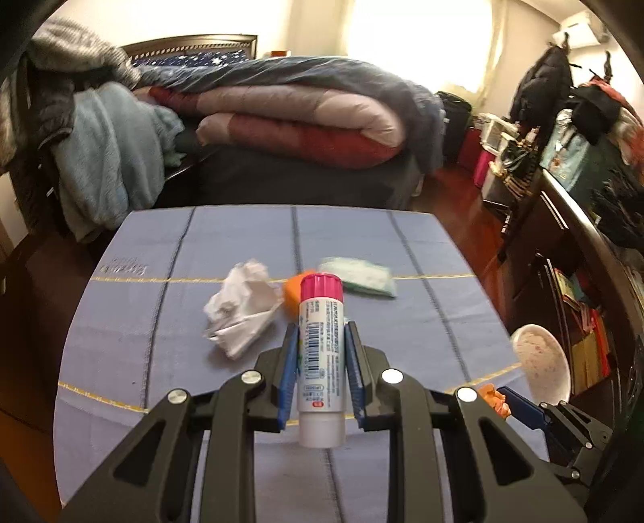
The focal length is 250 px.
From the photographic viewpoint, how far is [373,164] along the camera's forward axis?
0.467m

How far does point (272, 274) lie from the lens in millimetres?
293

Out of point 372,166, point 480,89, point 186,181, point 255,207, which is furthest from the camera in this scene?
point 480,89

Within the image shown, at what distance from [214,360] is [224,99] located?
2.079 ft

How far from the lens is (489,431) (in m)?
0.047

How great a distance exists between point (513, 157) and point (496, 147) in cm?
59.9

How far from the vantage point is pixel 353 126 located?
1.404ft

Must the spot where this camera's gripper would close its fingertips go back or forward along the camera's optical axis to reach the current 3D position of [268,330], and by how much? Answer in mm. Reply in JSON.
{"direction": "forward", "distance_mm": 112}

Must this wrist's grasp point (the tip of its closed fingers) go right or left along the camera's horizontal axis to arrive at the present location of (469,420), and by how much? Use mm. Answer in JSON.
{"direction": "right", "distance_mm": 42}

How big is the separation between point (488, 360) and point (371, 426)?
267 mm

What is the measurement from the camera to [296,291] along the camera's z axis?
23.4 centimetres

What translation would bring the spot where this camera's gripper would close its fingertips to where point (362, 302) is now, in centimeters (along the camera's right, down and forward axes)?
(4.7, 0.6, 15.0)

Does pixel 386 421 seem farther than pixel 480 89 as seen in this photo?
No

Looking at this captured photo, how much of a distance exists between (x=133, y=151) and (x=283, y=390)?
0.614 metres

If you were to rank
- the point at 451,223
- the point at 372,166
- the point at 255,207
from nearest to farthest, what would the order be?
the point at 255,207
the point at 372,166
the point at 451,223

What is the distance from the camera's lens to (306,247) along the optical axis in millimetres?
333

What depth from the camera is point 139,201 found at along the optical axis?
0.454 meters

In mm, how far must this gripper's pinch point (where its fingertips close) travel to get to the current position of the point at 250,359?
122

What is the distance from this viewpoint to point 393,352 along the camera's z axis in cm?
24.1

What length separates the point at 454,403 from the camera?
61mm

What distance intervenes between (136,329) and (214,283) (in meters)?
0.112

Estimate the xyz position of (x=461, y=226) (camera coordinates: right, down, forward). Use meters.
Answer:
(0.902, -0.265, 1.417)

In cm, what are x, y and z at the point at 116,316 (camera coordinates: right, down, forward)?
(-24.4, 5.8, 21.4)

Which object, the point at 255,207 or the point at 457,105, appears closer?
the point at 255,207

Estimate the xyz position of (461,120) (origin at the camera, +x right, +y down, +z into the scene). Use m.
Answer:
(1.445, -1.535, 1.941)

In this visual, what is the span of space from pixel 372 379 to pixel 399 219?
0.379 m

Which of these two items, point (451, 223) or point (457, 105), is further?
point (457, 105)
